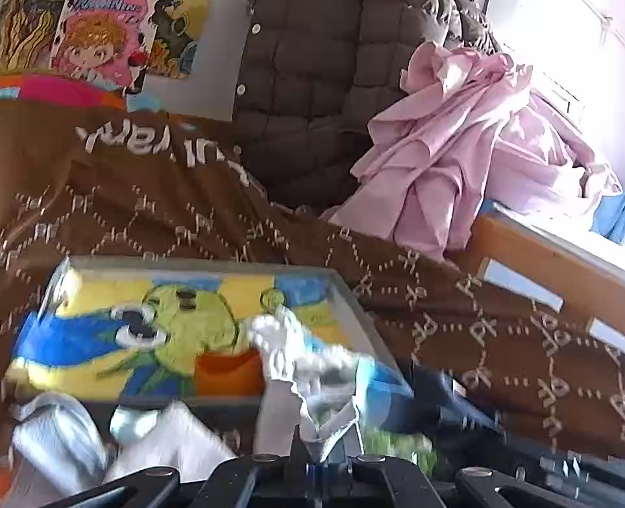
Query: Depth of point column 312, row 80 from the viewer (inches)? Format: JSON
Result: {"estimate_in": 36.2}
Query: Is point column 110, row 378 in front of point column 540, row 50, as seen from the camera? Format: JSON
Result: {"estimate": true}
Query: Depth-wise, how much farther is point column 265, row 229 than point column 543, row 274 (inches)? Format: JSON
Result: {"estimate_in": 4.3}
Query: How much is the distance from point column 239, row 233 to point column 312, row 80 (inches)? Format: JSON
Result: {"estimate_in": 15.5}
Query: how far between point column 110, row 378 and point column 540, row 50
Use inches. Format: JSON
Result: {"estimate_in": 81.4}
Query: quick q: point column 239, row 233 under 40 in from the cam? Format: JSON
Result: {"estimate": true}
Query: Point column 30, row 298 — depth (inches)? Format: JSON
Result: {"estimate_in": 19.5}
